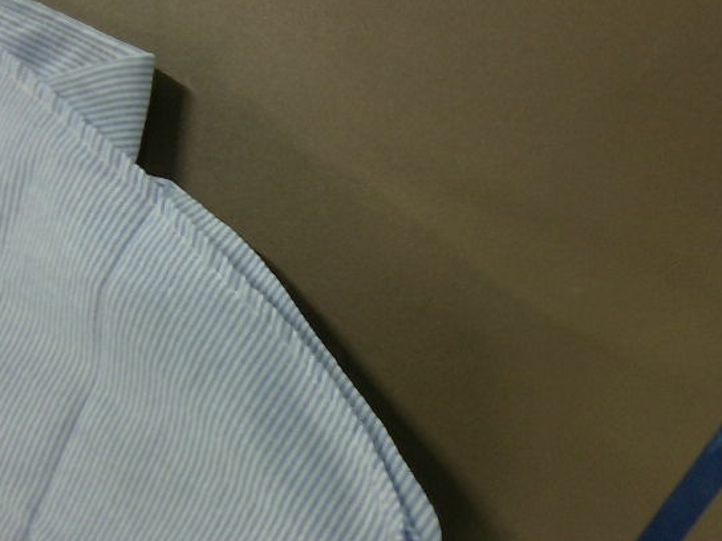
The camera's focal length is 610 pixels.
Quick one: depth of point (x=112, y=171)? [cm] 20.8
Point (x=3, y=227): more than 46 centimetres from the lens or not? Nope.
Tell me the distance from the viewpoint to point (x=170, y=499). [cm] 19.4
